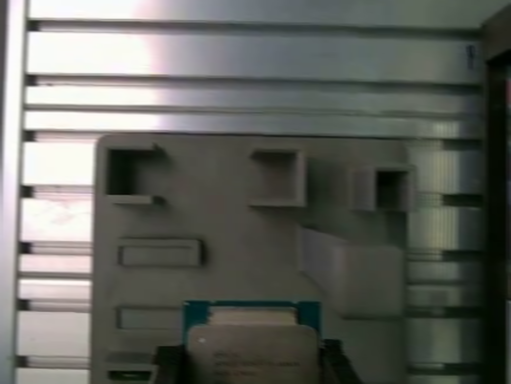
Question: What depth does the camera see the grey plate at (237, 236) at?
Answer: 0.325 m

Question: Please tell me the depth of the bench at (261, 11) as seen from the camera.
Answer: 0.335 m

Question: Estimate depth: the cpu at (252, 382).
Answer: 0.150 m

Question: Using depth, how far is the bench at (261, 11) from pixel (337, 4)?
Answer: 0.056 m

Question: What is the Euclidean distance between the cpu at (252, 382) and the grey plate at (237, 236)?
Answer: 0.178 m

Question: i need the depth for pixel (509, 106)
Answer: 0.324 m

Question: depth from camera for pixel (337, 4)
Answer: 0.339 m

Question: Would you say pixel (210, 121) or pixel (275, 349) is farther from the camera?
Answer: pixel (210, 121)

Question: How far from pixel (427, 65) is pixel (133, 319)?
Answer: 0.273 m

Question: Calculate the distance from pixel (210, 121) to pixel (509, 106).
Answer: 0.203 m

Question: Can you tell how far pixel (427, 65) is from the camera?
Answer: 0.343 m

